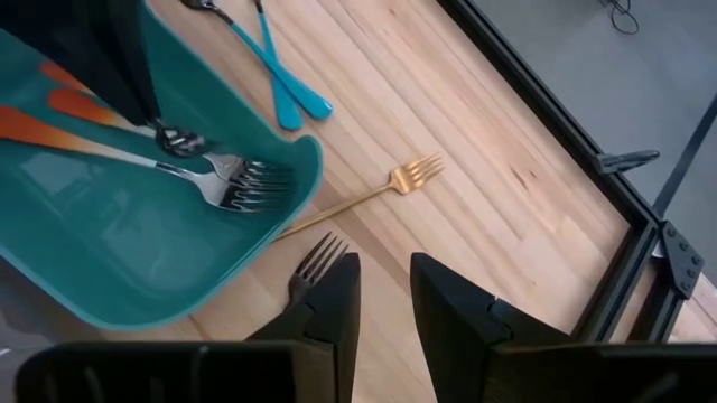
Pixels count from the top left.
Centering the tool tip on the teal tray at (115, 236) calls for a sideways translation of 0.167 m left.
Centering the tool tip on the gold fork at (411, 174) calls for a sideways translation of 0.038 m right.
The camera sees the gold fork at (411, 174) at a depth of 0.327 m.
For the fingertips to be even with the teal tray at (115, 236), the arm must advance 0.115 m.
